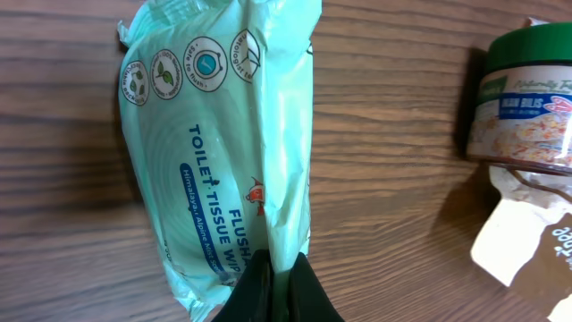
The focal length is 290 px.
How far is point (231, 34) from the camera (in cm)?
7.6
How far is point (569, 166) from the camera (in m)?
0.174
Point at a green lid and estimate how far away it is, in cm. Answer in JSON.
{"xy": [539, 43], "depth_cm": 17.5}
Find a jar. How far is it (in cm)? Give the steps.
Location: (521, 131)
Endpoints: (519, 29), (519, 168)
Apparent size = 168 − 29 = 139 px
True size ≈ 8.9 cm
Distance from the camera = focal length × true size ÷ apparent size = 290 × 8.9 ÷ 139 = 18.6 cm
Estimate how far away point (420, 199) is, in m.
0.207
